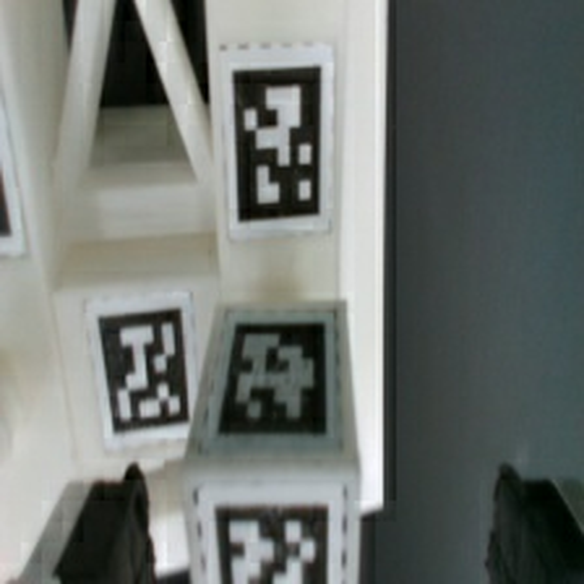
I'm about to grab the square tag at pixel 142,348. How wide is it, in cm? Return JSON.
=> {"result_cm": 2.5}
